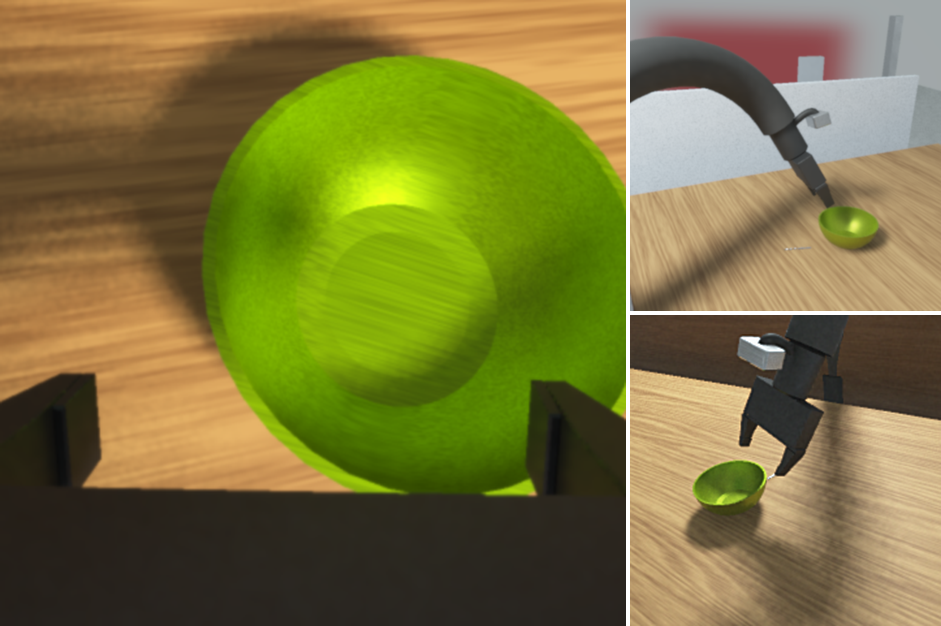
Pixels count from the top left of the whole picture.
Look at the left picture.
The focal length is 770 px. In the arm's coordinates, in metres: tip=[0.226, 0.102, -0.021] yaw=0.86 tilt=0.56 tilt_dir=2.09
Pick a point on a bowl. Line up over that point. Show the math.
Bowl: at (422, 273)
Going straight down, the gripper lands at: (291, 431)
Gap right in the picture: about 0.043 m
Gap up in the picture: about 0.051 m
Picture right, in the arm's axes = (cos(yaw), sin(yaw)) = (cos(0.86), sin(0.86)) = (0.652, 0.758)
Picture up, in the arm's axes = (-sin(yaw), cos(yaw)) = (-0.758, 0.652)
Move = gap right * picture right + gap up * picture up = 0.043 * (0.652, 0.758) + 0.051 * (-0.758, 0.652) = (-0.011, 0.066) m
Goal = tip + move = (0.226, 0.102) + (-0.011, 0.066) = (0.215, 0.168) m
Length of the move = sqrt((-0.011)^2 + 0.066^2) = 0.067 m
Lined up before moving (within 0.02 m)? 0.067 >= 0.02, so no
